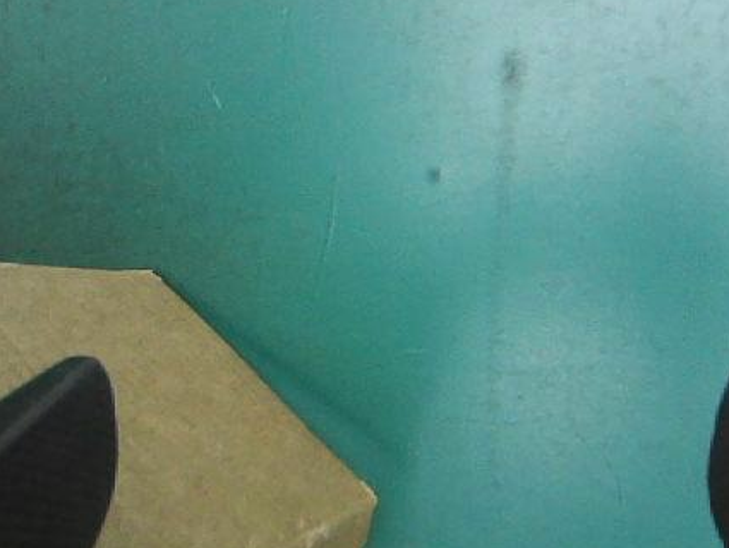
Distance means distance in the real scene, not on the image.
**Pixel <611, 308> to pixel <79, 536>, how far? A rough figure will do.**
Somewhere around 0.16 m.

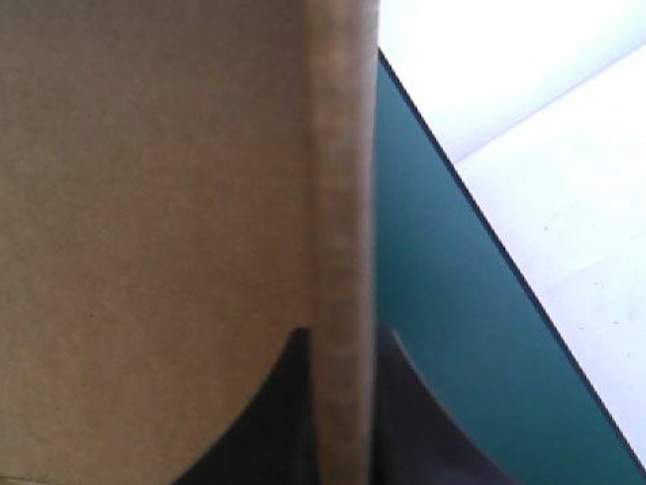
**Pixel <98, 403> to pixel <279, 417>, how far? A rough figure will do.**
Somewhere around 0.12 m.

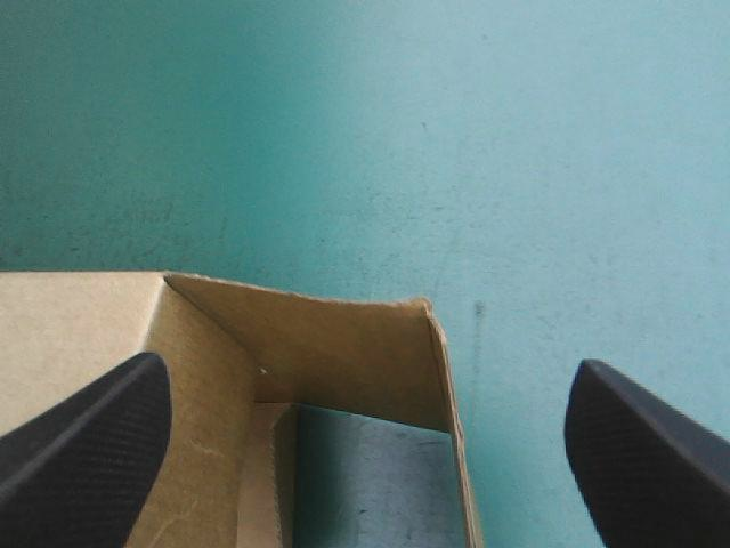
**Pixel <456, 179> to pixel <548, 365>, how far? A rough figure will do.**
Somewhere around 0.14 m.

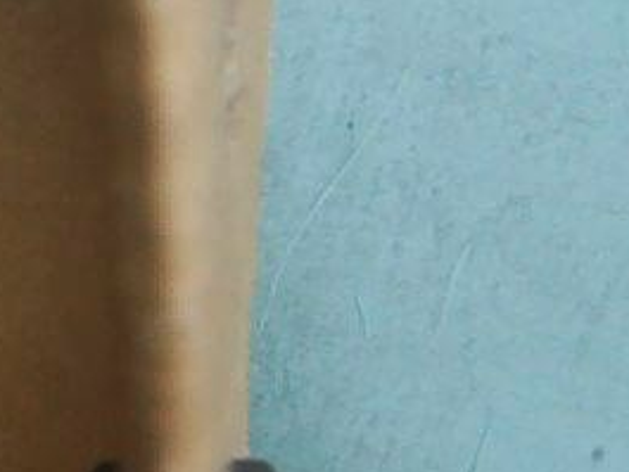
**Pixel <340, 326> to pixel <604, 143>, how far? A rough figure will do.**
Somewhere around 0.10 m.

